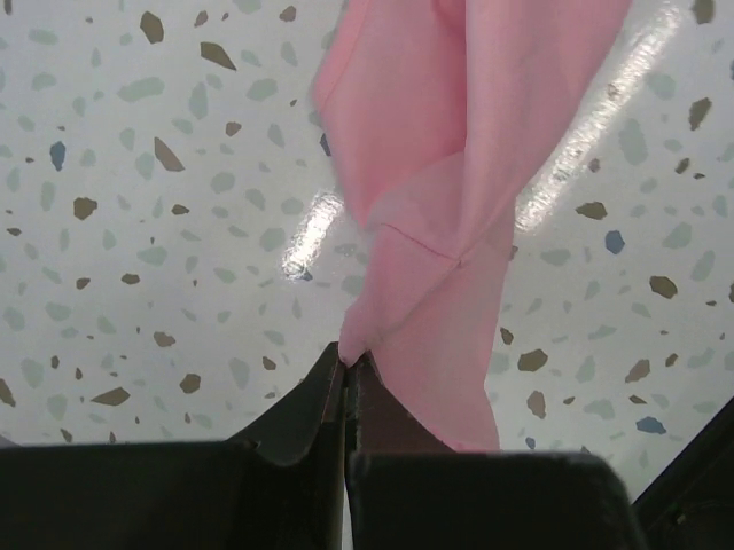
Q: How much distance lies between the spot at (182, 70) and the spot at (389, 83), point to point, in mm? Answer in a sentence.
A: It comes to 136 mm.
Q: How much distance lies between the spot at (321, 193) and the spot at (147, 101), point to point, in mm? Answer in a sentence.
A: It comes to 130 mm.
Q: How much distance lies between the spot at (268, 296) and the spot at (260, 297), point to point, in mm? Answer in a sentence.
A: It comes to 6 mm.
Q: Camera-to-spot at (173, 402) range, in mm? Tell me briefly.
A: About 343 mm from the camera.
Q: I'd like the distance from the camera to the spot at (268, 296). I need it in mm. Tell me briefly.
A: Roughly 317 mm.
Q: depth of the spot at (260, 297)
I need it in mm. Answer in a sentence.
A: I'd say 318 mm.
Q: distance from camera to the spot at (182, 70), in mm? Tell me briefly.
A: Around 287 mm.
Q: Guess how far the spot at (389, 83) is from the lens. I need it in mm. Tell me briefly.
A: Roughly 266 mm from the viewpoint.
